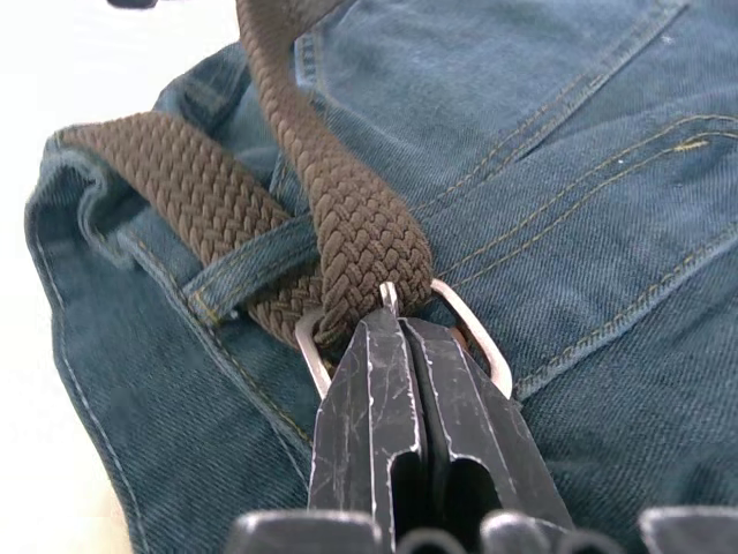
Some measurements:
(1) Say whether point [632, 126] sits closer to the lens than the braid at [346, 218] does. (Y/N)
Solution: N.
(2) Check if point [123, 249] is closer to camera than point [571, 433]. (Y/N)
Solution: N.
(3) Between the braid at [346, 218] and the buckle at [484, 352], what's the distance? (in mm) Digits only.
Solution: 42
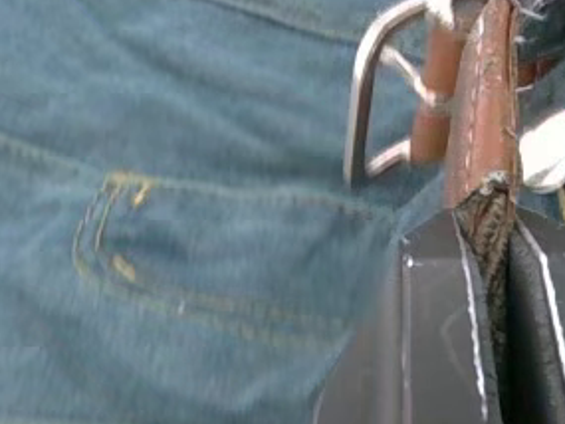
(4) Say whether point [498, 20] sits closer to the lens than point [417, 389] does. (Y/N)
Solution: N.
(5) Check if the dark brown braided belt at [484, 111] is closer to camera than point [119, 113]. (Y/N)
Solution: Y.
(6) Between point [417, 389] and the dark brown braided belt at [484, 111], what's the distance? (in mm) Digits only.
Solution: 44
